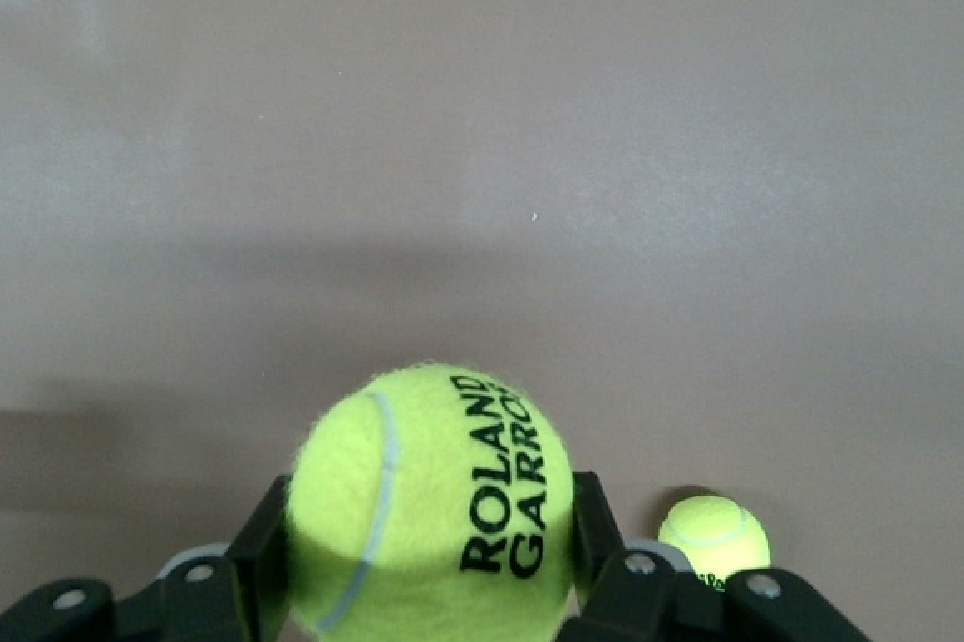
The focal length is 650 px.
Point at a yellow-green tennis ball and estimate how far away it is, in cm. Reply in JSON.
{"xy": [429, 511], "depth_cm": 11.6}
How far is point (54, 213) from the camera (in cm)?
47.9
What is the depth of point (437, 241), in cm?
45.4
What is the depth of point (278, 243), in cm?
46.5
